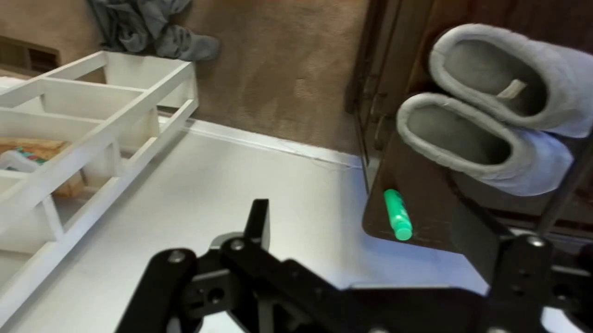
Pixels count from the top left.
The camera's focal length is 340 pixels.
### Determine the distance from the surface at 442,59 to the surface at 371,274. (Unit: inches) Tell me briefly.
About 23.1 inches.

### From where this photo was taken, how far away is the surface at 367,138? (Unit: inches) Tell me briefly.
The depth is 31.4 inches.

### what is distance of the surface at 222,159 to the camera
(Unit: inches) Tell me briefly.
It's about 47.0 inches away.

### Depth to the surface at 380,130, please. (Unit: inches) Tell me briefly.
That's 24.7 inches.

